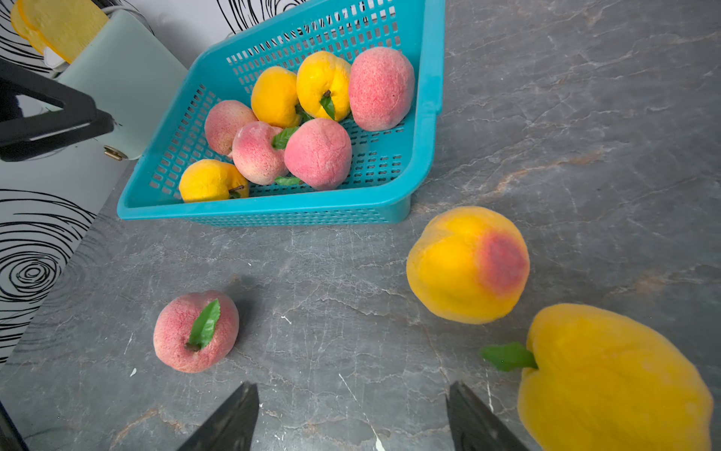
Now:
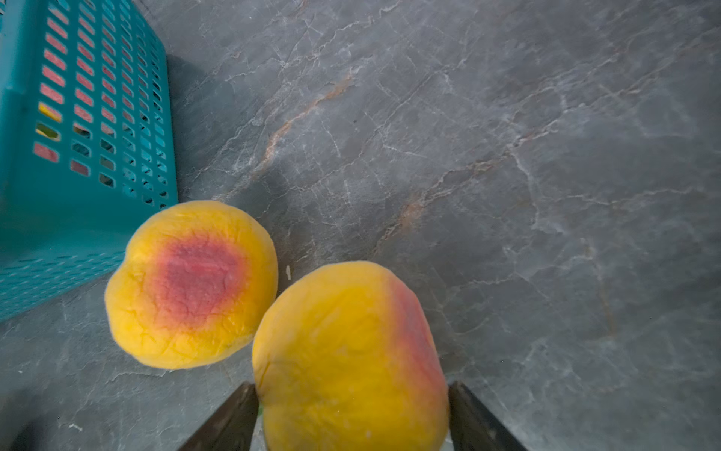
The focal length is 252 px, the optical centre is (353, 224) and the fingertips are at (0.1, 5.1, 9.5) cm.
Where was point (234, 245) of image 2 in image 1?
[522, 251]
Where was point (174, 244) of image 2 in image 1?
[494, 234]
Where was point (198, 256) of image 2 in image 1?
[506, 249]
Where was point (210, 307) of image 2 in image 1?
[507, 285]
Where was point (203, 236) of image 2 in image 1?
[509, 237]
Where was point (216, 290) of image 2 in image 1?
[512, 276]
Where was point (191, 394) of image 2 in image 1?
[391, 338]
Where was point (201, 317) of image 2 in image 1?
[502, 289]
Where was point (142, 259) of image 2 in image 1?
[473, 235]
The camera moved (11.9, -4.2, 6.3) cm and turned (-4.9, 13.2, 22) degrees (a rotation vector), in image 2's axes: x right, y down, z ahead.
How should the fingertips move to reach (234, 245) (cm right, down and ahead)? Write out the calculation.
In image 1: (522, 251)
Lens distortion: small
Corrected for the turn = (522, 251) rotated by (4.9, -13.2, -22) degrees = (444, 180)
Disparity in x = 444 − 234 = 210 px
Pixels from centre = 444 − 353 = 91 px
Depth = (focal length × move right − pixels from centre × move ahead) ÷ disparity = (252 × 11.9 − 91 × 6.3) ÷ 210 = (2998.8 − 573.3) ÷ 210 = 2425.5 ÷ 210 = 11.6 cm
Right of the camera = (x − centre x) × depth ÷ focal length = (234 − 353) × 11.6 ÷ 252 = -5.5 cm
Down from the camera = (y − centre y) × depth ÷ focal length = (245 − 224) × 11.6 ÷ 252 = 1.0 cm
Offset = (right, down, depth) − fingertips = (-5.5, 1.0, 11.6) − (0.1, 5.1, 9.5) = (-5.6, -4.1, 2.1) cm
Would the fingertips close on that exact spot? no
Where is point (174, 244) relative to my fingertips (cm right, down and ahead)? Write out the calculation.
In image 1: (494, 234)
Lens distortion: small
Corrected for the turn = (494, 234) rotated by (4.9, -13.2, -22) degrees = (418, 174)
Disparity in x = 418 − 174 = 244 px
Pixels from centre = 418 − 353 = 65 px
Depth = (focal length × move right − pixels from centre × move ahead) ÷ disparity = (252 × 11.9 − 65 × 6.3) ÷ 244 = (2998.8 − 409.5) ÷ 244 = 2589.3 ÷ 244 = 10.6 cm
Right of the camera = (x − centre x) × depth ÷ focal length = (174 − 353) × 10.6 ÷ 252 = -7.5 cm
Down from the camera = (y − centre y) × depth ÷ focal length = (244 − 224) × 10.6 ÷ 252 = 0.8 cm
Offset = (right, down, depth) − fingertips = (-7.5, 0.8, 10.6) − (0.1, 5.1, 9.5) = (-7.6, -4.3, 1.1) cm
Would the fingertips close on that exact spot? no
